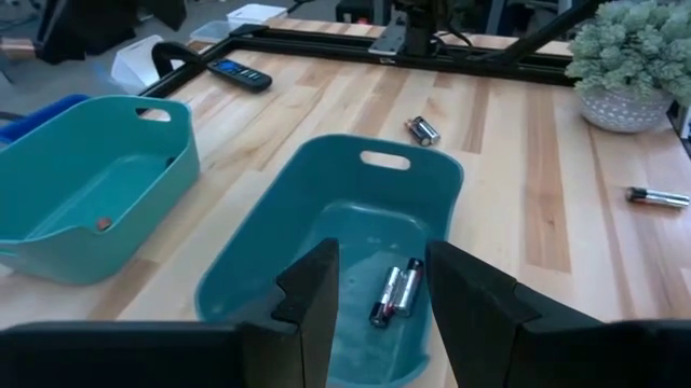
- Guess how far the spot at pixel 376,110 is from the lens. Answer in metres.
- 0.512 metres
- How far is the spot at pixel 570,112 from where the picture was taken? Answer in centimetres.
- 48.8 centimetres
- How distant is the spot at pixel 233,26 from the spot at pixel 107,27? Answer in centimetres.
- 261.4 centimetres
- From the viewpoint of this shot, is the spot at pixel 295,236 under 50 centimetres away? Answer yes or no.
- yes
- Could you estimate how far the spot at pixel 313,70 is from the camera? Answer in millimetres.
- 617 millimetres
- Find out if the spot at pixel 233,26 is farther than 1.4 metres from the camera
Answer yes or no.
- yes
